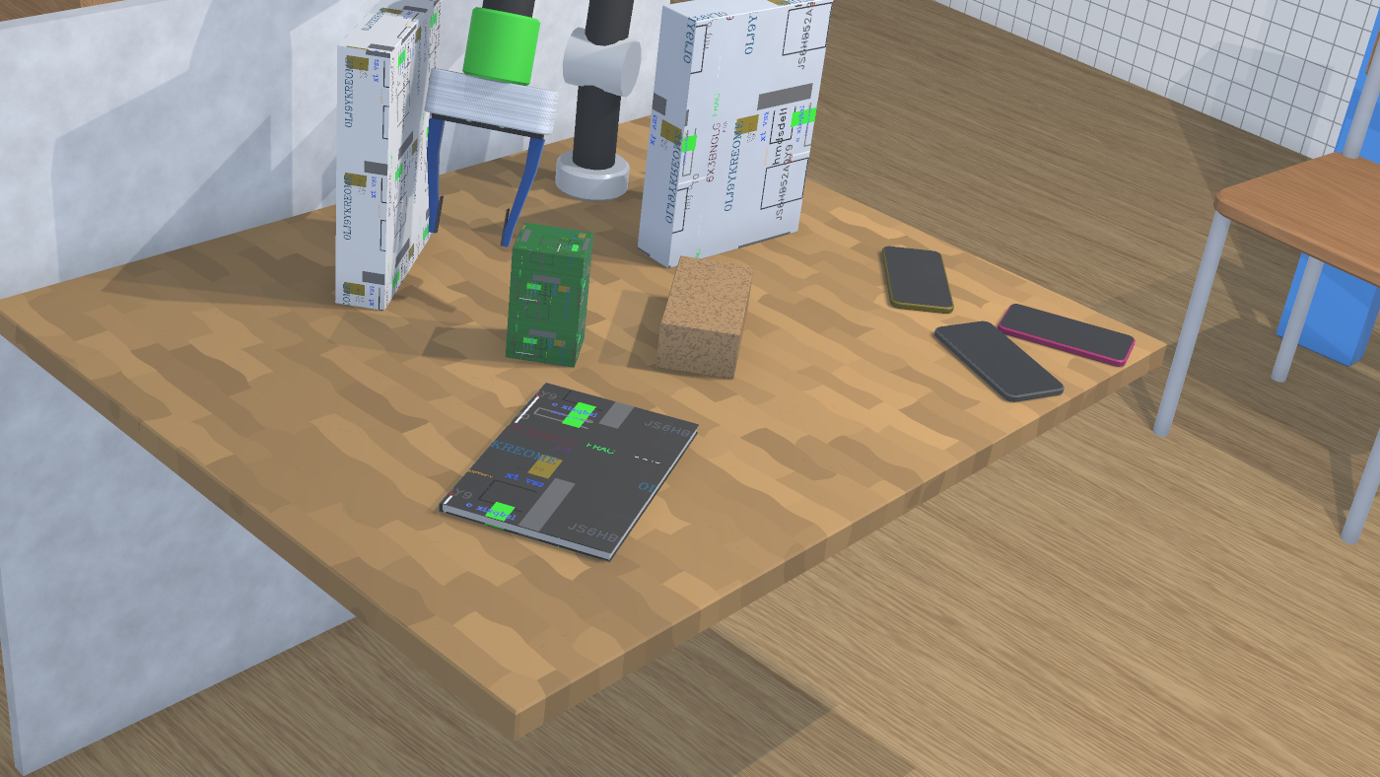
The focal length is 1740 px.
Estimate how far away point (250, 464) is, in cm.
156.5
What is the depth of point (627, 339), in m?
1.841
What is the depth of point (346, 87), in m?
1.718
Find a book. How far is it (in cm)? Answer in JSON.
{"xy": [572, 471], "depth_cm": 159.4}
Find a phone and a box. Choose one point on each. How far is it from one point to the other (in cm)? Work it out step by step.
Phone: pixel (1067, 334), depth ≈ 194.5 cm
Box: pixel (382, 149), depth ≈ 174.5 cm
Offset across the image ≈ 74.9 cm
Depth offset = 194.5 − 174.5 = 20.0 cm
Distance = √(offset across the image² + depth offset²) = √(74.9² + 20.0²) = 77.5 cm
